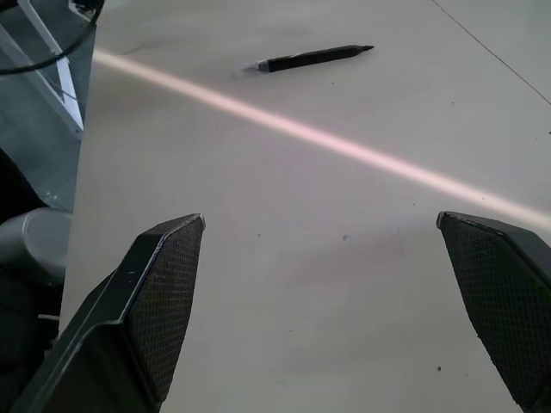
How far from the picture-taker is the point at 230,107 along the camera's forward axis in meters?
0.316

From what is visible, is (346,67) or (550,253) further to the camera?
(346,67)

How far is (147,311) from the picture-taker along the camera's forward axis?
0.063m

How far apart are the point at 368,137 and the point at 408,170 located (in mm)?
45

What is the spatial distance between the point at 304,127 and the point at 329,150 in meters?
0.033

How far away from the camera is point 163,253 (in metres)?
0.072

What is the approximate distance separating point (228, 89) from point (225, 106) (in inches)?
0.93

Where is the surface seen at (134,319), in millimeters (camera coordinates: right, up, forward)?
(-24, -20, 59)

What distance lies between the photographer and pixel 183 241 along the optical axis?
8.6cm

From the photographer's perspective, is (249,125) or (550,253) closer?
(550,253)

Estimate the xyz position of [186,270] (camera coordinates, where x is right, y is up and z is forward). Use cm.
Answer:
(-2.2, -1.6, 8.7)

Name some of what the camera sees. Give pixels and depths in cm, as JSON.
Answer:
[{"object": "marker", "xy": [310, 58], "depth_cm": 33.6}]

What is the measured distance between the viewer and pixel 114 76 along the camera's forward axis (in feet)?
1.202

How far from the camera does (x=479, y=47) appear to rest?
1.105 feet

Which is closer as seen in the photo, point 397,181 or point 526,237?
point 526,237

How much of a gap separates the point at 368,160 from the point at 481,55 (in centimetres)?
18.5

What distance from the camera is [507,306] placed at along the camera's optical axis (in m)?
0.071

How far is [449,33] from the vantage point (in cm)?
35.4
